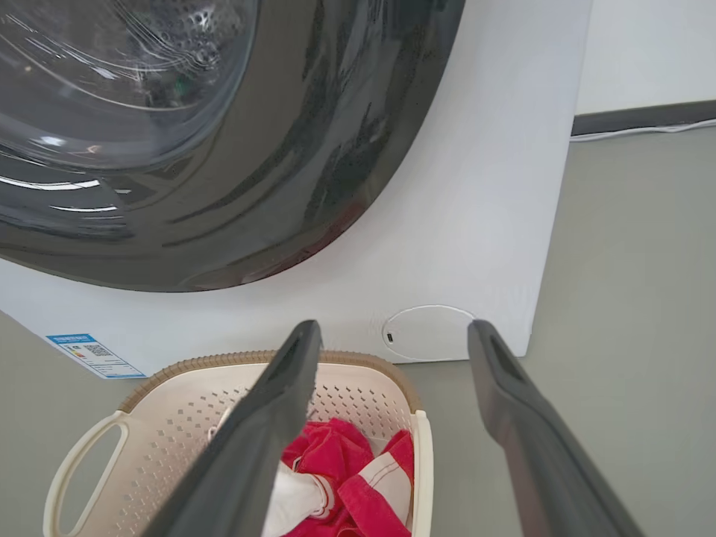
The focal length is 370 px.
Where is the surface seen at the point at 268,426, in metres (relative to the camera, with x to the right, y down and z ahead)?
(-0.018, 0.032, 0.074)

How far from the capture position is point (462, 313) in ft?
1.343

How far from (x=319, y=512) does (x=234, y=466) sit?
298mm

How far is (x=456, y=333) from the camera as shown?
1.443ft

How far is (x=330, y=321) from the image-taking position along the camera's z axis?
0.435 meters

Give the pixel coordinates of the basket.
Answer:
(359, 388)

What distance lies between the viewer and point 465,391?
465mm

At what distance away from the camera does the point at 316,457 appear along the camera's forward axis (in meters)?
0.335

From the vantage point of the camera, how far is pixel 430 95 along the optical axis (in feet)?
0.717

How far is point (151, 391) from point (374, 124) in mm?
343

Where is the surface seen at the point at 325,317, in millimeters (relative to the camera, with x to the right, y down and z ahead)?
(-37, 58, 431)

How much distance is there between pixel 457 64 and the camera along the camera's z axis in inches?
9.11

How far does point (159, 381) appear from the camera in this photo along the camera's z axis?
38.7cm
